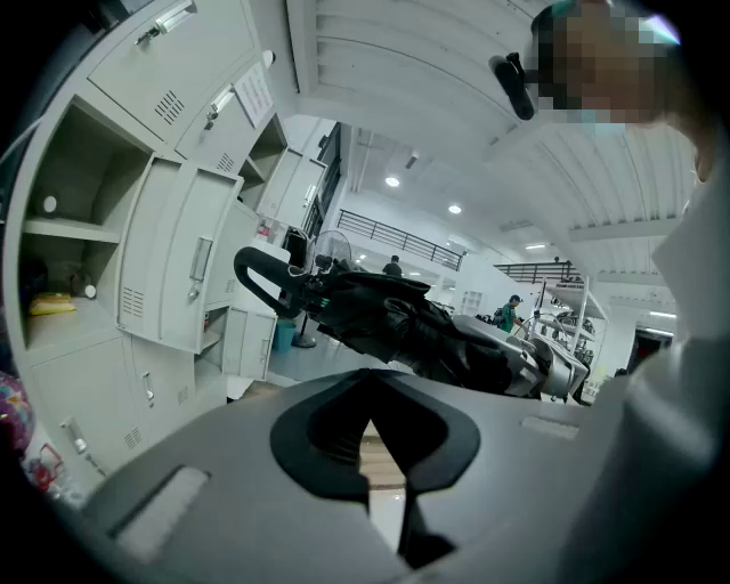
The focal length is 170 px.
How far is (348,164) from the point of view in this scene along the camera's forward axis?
442.0cm

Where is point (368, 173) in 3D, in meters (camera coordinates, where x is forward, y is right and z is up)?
(5.132, 0.064, 3.848)

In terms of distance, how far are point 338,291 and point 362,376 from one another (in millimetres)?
83

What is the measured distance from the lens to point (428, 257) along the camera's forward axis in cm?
624.9

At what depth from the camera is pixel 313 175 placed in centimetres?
81.4

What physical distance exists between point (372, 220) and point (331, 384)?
648.6 centimetres

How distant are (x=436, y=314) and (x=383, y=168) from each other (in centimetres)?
586.7

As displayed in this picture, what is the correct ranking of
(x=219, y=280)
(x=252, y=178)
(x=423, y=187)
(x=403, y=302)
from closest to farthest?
(x=403, y=302)
(x=219, y=280)
(x=252, y=178)
(x=423, y=187)

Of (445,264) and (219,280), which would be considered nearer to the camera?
(219,280)

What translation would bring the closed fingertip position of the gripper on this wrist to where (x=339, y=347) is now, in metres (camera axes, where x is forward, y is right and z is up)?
(2.263, -0.405, -0.788)

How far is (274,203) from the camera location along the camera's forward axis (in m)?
0.751

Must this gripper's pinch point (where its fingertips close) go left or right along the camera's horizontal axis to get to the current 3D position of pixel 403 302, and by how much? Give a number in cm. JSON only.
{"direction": "right", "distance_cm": 2.6}

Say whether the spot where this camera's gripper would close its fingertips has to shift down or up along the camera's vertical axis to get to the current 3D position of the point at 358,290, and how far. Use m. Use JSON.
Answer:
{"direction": "up", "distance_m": 0.052}

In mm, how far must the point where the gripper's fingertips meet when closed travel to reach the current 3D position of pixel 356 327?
52

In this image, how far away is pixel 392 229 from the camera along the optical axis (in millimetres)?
6142

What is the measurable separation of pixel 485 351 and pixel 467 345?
1.8cm

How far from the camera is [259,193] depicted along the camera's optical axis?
2.428 feet

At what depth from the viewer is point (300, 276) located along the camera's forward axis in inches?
6.73

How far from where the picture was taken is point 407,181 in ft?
16.152

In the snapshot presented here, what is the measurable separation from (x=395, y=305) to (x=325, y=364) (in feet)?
6.163

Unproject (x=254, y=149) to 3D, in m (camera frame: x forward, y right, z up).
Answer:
(0.703, -0.628, 0.779)

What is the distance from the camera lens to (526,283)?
15.428 ft

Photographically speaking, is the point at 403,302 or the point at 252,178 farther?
the point at 252,178

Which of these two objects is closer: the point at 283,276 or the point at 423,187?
the point at 283,276

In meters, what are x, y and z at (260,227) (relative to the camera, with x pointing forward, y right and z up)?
(0.835, -0.588, 0.339)

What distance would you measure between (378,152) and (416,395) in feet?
18.154

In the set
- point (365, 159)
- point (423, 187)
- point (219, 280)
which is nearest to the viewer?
point (219, 280)
